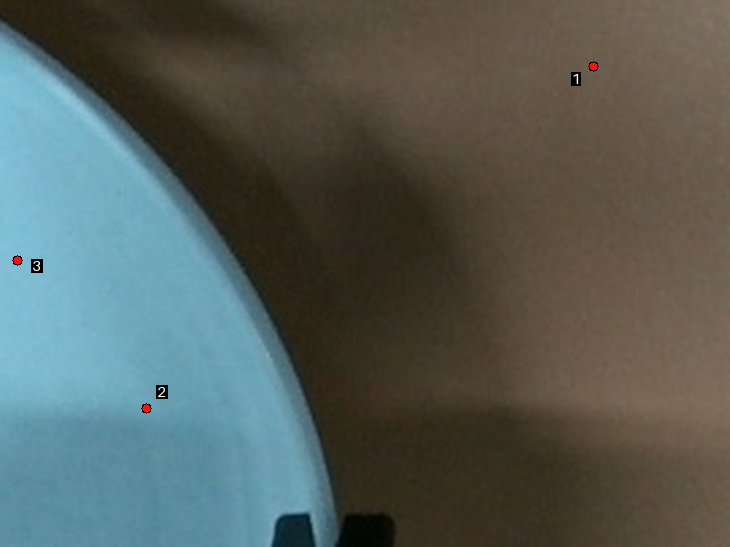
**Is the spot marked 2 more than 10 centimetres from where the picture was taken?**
Yep.

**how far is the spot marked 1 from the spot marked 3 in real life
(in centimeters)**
9.6 centimetres.

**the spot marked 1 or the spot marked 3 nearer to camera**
The spot marked 1.

